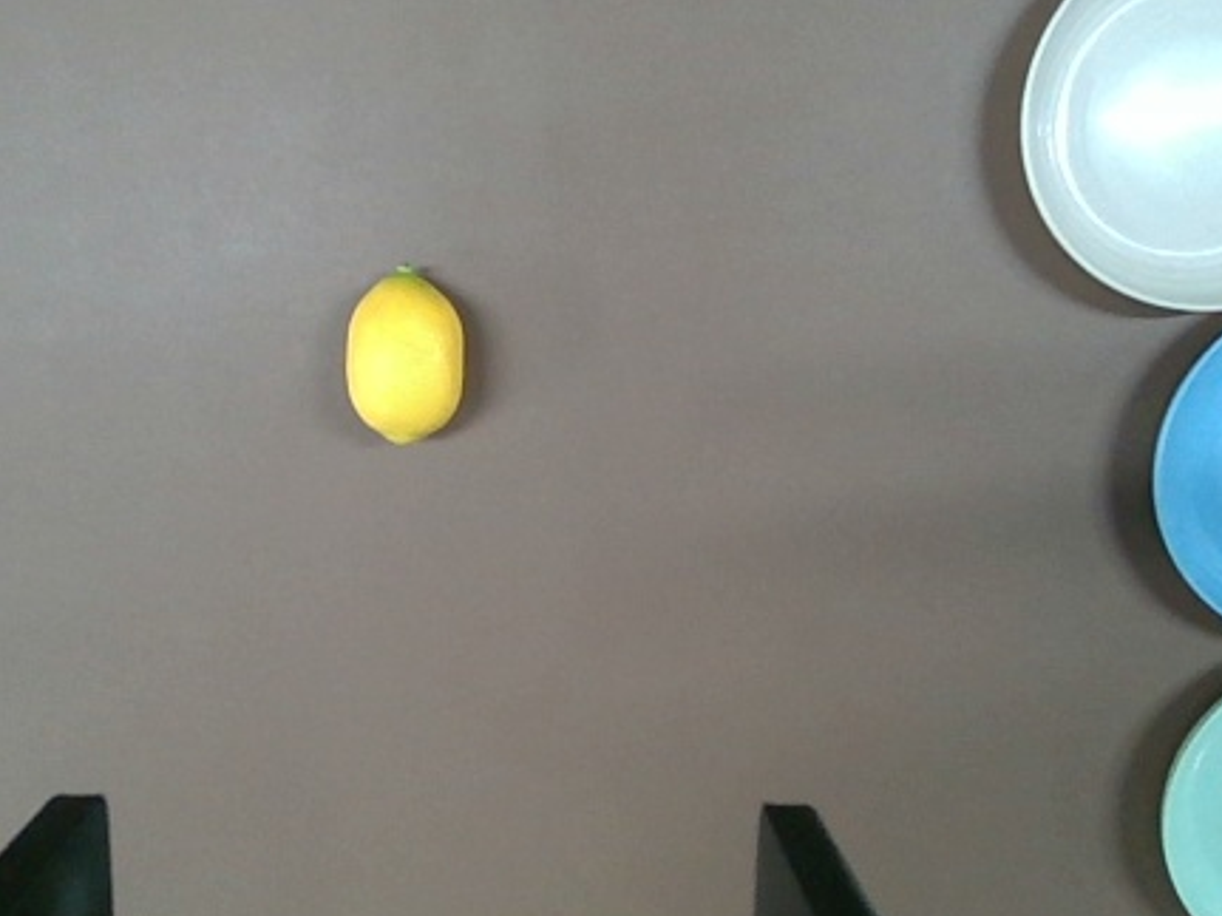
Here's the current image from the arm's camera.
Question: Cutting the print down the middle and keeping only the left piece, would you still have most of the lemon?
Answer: yes

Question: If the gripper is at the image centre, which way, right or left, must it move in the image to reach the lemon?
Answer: left

